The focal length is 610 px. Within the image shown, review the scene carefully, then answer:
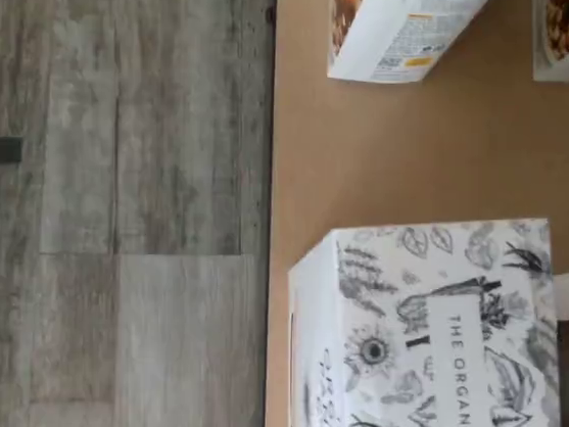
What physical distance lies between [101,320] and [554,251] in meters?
0.291

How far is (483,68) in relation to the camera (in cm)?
38.4

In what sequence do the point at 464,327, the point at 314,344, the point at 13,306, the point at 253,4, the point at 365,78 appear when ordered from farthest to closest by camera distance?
the point at 253,4, the point at 13,306, the point at 365,78, the point at 314,344, the point at 464,327

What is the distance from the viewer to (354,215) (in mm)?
364

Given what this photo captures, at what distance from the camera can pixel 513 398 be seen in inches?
6.57

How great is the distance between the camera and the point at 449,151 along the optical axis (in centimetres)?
37.4

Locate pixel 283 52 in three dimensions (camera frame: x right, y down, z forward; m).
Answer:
(-0.001, -0.098, 0.378)

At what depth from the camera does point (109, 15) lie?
1.477ft

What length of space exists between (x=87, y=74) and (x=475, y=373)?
363 millimetres

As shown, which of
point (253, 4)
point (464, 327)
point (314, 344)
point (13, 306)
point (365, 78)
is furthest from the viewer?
point (253, 4)

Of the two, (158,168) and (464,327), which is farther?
(158,168)

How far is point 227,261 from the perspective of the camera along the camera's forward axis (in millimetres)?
428

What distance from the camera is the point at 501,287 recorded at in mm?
174

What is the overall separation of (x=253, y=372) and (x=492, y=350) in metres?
0.270

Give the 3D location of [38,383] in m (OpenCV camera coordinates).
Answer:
(-0.161, 0.111, 0.403)

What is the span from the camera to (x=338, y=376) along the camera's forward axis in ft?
0.577

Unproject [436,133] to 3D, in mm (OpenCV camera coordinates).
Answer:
(92, -48, 375)

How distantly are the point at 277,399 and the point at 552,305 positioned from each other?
0.200 m

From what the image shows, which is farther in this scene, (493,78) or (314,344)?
(493,78)

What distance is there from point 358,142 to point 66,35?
0.228 meters

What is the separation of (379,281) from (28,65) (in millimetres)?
358

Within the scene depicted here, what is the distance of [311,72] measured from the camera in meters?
0.376

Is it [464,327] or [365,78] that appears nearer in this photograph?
[464,327]
